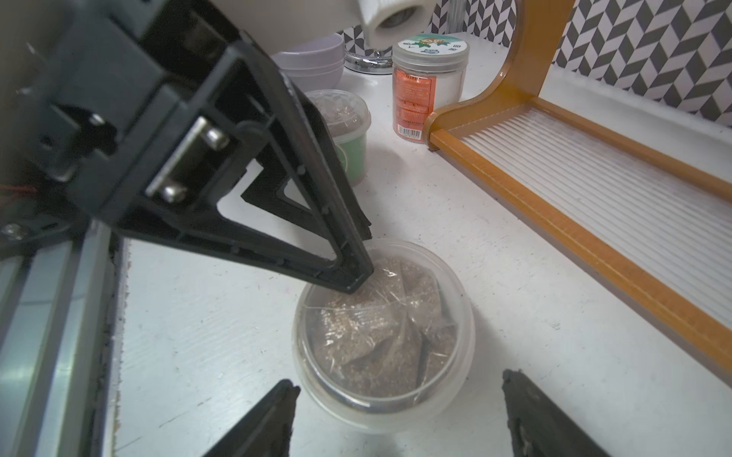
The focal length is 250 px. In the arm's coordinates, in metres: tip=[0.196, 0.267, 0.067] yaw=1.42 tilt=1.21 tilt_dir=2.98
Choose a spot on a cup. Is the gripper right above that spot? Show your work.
Cup: at (380, 336)
Where the gripper would land: (391, 390)
Offset right in the image ≈ -0.005 m
Offset up in the image ≈ 0.017 m
Image right, in the arm's axes = (cos(yaw), sin(yaw)) = (cos(1.42), sin(1.42)) = (0.150, 0.989)
Image up, in the arm's axes = (-sin(yaw), cos(yaw)) = (-0.989, 0.150)
Move = offset right × image right + offset up × image up = -0.005 × (0.150, 0.989) + 0.017 × (-0.989, 0.150) = (-0.018, -0.002) m
New position = tip + move = (0.196, 0.267) + (-0.018, -0.002) = (0.178, 0.265) m
Distance to move = √((-0.018)² + (-0.002)²) = 0.018 m
Lined up (within 0.02 m)? 0.018 < 0.02, so yes
